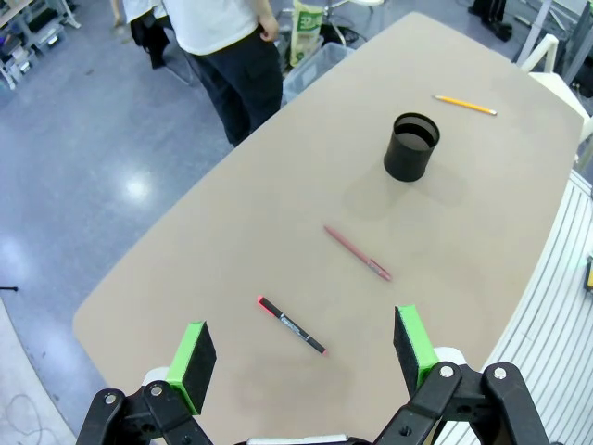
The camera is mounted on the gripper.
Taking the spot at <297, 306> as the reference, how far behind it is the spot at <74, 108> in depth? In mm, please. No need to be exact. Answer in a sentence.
I'd say 1568 mm.
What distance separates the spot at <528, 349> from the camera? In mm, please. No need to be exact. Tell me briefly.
Estimated at 579 mm.
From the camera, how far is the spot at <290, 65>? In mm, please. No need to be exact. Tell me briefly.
1821 mm or so.
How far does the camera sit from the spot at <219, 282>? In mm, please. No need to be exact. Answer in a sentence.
The spot at <219, 282> sits about 542 mm away.
